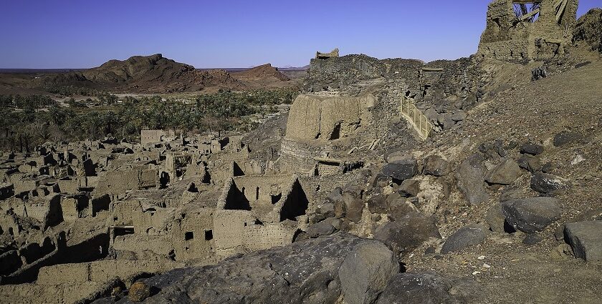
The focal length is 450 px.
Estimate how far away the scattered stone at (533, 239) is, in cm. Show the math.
Endpoints: (522, 241), (542, 237)
Actual size ~ 33.2 cm
Size in pixels = sqrt((542 - 522)**2 + (241 - 237)**2) = 20 px
Distance from the camera = focal length * actual size / size in pixels = 450 * 33.2 / 20 = 747.0 cm
